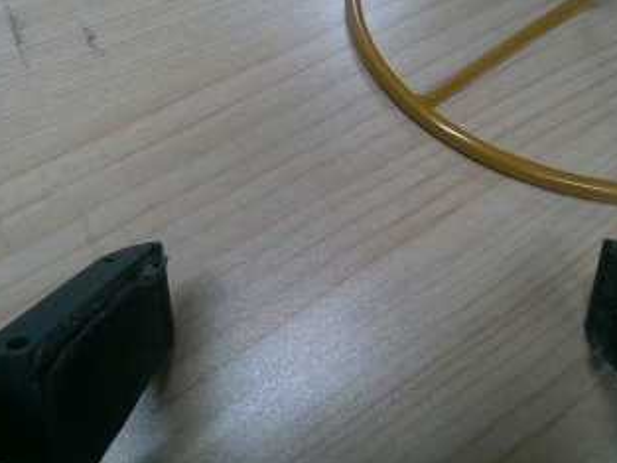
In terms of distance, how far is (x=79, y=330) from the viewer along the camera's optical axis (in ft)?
0.214

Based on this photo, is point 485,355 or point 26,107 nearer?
point 485,355

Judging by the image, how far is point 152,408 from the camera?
4.14 inches

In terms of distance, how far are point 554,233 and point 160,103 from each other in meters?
0.138

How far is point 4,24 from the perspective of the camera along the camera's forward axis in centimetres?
18.2

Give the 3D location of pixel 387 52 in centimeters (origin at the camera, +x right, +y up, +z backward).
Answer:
(3.0, 6.8, -16.1)

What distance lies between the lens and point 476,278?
11.9 cm

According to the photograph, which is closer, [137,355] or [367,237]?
[137,355]

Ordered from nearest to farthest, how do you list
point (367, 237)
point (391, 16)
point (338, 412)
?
point (338, 412) < point (367, 237) < point (391, 16)

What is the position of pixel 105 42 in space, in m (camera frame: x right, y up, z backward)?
(-0.080, 0.075, -0.173)

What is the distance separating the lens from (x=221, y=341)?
0.116 m

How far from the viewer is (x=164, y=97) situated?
0.158m

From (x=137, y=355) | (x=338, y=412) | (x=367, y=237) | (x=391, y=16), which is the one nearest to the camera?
(x=137, y=355)

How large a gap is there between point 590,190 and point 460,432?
8.2cm

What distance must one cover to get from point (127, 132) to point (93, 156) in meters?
0.014

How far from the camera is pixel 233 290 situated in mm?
122

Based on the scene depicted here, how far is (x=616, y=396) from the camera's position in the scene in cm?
9.7

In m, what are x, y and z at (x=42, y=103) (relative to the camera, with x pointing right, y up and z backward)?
(-0.096, 0.046, -0.160)

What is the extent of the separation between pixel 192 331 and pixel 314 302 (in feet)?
0.111

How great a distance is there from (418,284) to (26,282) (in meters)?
0.113

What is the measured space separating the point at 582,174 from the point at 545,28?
0.069m

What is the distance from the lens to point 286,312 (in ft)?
0.388
